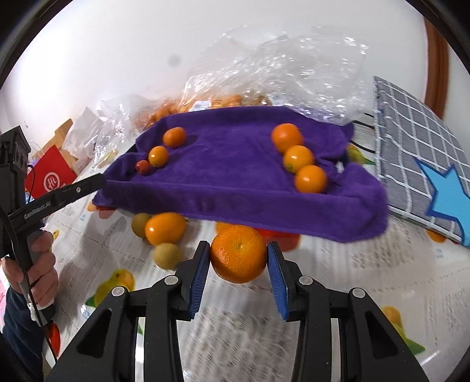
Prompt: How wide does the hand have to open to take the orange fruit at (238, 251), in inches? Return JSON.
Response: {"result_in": 1.4}

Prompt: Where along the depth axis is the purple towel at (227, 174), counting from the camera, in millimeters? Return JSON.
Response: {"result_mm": 219}

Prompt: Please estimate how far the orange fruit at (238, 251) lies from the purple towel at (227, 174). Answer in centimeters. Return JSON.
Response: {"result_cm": 13.0}

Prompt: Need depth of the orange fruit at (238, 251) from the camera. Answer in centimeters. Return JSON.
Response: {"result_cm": 10.6}

